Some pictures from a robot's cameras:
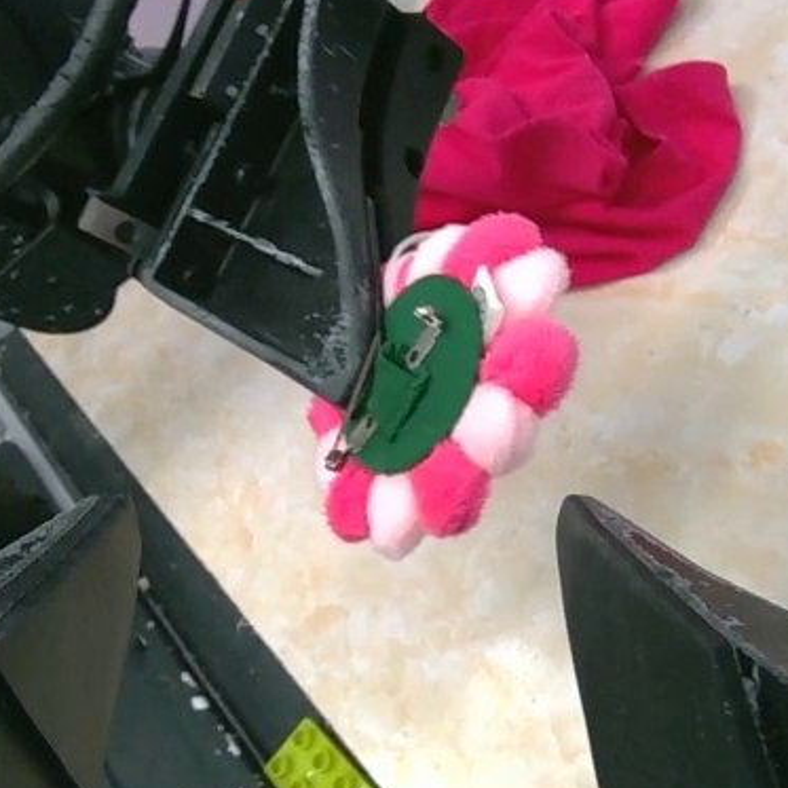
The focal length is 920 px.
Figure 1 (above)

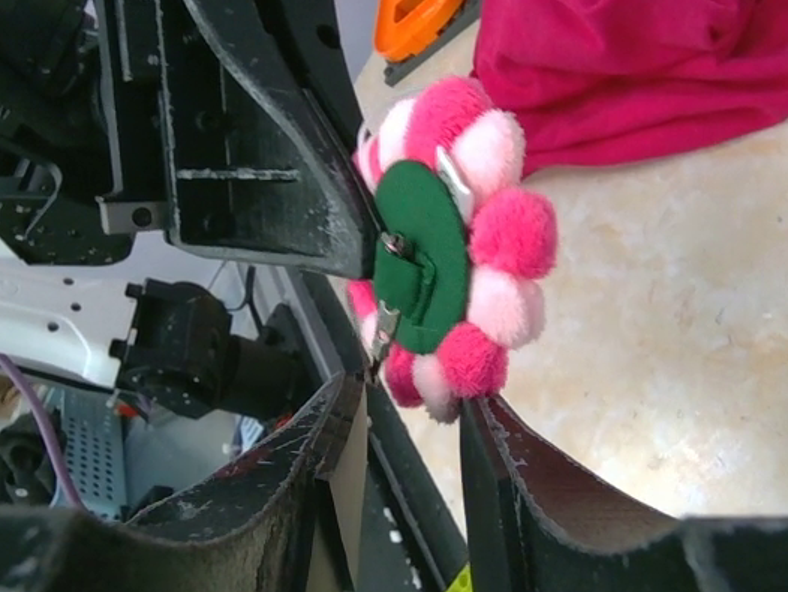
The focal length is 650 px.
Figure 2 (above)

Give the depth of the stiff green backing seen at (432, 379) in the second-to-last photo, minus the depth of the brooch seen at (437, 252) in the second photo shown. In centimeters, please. 4.6
